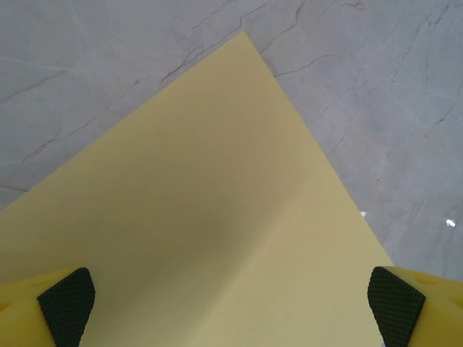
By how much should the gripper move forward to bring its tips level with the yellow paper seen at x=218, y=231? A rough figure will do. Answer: Approximately 0.03 m
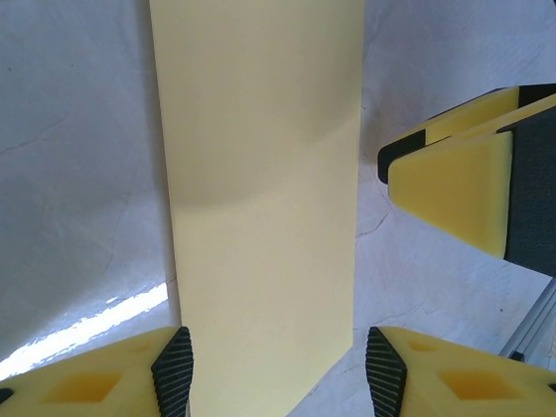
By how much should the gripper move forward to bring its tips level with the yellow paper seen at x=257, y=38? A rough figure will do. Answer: Approximately 0.07 m
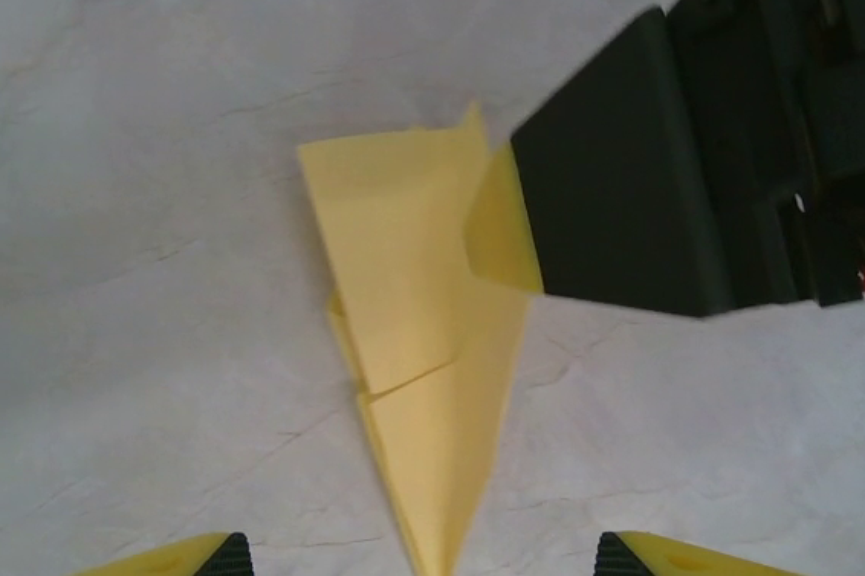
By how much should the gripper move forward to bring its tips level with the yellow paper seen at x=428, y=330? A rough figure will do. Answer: Approximately 0.16 m
